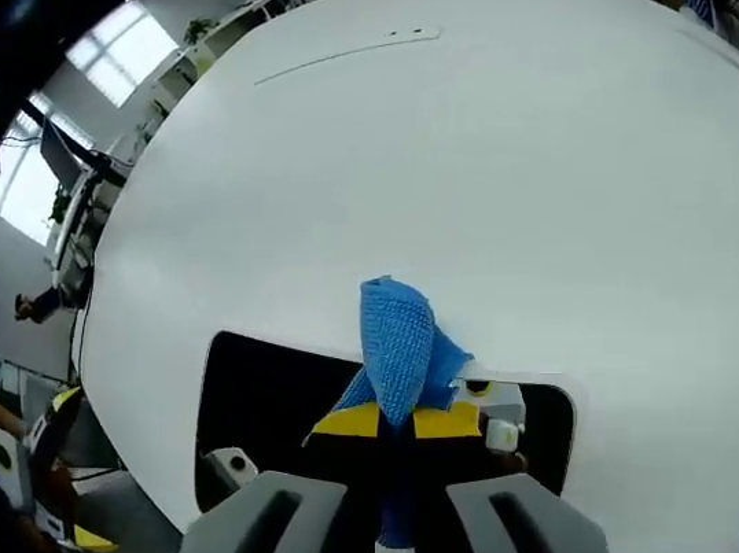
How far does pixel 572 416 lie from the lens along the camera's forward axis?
9.8cm

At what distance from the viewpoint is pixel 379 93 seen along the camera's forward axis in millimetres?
228

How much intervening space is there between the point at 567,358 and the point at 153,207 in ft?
1.64

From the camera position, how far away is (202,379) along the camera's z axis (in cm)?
18.6

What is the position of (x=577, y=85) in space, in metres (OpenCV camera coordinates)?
(0.180, -0.168, 0.161)

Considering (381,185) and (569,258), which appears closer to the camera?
(569,258)

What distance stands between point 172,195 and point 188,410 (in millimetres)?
284

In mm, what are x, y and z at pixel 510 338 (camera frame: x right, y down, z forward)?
(68, 30, 126)

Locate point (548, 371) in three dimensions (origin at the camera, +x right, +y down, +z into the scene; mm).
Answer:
(85, 46, 114)

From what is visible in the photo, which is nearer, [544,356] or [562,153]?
[544,356]

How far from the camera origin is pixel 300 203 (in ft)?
0.68

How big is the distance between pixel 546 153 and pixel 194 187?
1.175 ft

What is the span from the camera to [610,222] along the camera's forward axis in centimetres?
12.3

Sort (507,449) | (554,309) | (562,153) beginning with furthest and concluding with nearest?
1. (562,153)
2. (554,309)
3. (507,449)

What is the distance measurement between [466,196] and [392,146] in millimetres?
72

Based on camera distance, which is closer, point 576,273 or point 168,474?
point 576,273

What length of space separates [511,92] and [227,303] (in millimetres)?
281

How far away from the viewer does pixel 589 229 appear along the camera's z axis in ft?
0.42

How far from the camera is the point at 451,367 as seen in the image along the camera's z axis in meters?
0.12

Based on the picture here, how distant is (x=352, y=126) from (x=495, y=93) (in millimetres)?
124

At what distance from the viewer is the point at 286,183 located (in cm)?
22.3

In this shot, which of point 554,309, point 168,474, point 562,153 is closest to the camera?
point 554,309

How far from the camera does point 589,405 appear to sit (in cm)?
9.9
